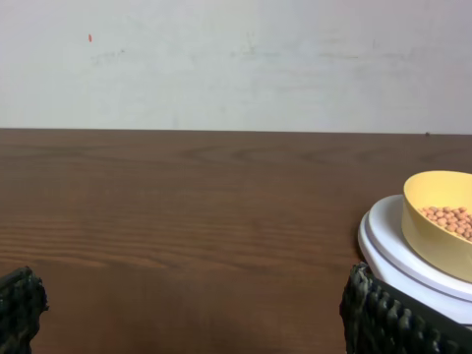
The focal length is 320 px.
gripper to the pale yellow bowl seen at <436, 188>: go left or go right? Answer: right
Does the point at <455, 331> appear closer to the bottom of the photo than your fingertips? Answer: yes
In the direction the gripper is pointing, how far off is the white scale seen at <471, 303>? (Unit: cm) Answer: 11.4 centimetres
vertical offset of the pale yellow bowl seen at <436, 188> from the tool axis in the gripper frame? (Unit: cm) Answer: 7.7 centimetres down
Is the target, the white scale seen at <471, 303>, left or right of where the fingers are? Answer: right
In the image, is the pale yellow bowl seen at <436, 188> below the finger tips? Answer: no
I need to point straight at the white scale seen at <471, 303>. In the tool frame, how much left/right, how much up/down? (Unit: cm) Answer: 22.2 centimetres right, then 13.1 centimetres down
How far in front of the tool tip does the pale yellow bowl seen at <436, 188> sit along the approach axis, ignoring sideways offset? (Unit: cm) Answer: 20.9 centimetres
